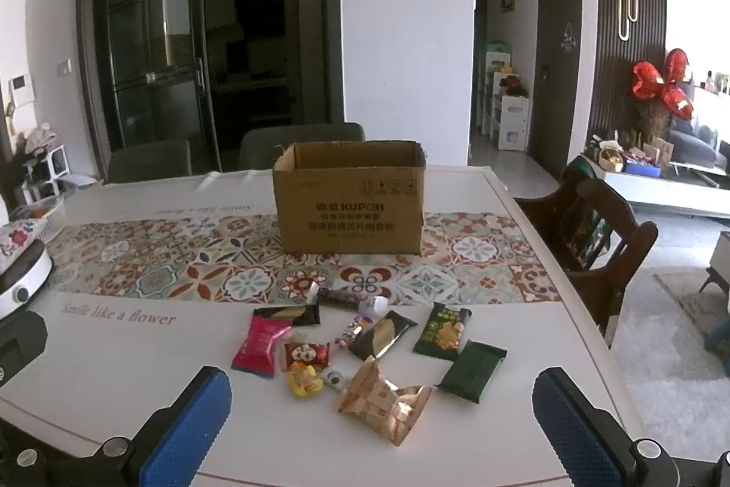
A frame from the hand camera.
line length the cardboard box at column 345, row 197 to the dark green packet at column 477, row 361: 30 cm
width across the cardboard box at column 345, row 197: 22 cm
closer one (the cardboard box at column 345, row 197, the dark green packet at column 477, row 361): the dark green packet
